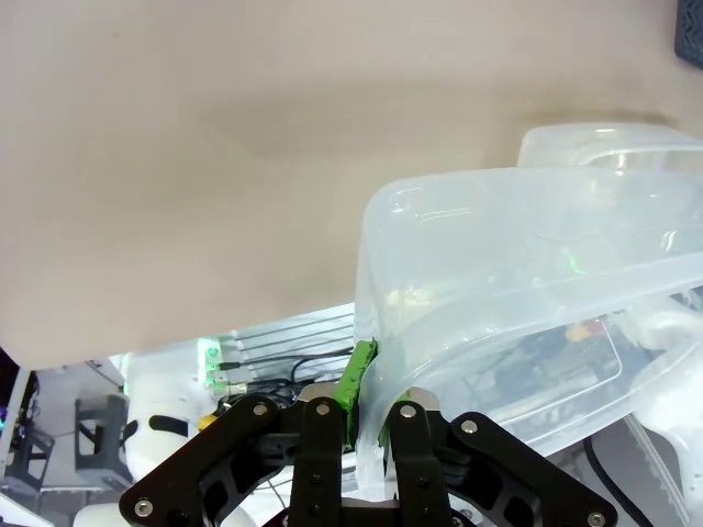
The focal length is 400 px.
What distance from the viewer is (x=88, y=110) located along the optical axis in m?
0.258

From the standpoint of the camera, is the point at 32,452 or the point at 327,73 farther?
the point at 32,452

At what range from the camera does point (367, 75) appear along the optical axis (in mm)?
301

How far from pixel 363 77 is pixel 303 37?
2.35 inches

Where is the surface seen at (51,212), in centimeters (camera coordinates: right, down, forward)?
(-28.5, -5.4, 29.9)

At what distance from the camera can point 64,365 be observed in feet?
1.381

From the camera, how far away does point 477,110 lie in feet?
1.119

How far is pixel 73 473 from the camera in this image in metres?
2.222

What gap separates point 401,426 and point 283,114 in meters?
0.275

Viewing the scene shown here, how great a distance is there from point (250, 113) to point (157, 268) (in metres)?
0.184

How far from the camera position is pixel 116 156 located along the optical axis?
11.40 inches

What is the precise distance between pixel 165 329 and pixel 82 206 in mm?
176

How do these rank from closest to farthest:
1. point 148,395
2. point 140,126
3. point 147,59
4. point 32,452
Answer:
point 147,59
point 140,126
point 148,395
point 32,452

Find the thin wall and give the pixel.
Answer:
[527,243]

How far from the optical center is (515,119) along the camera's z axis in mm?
354

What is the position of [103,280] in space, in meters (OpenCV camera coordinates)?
(-0.260, 0.012, 0.362)

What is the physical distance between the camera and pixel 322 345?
2.364ft
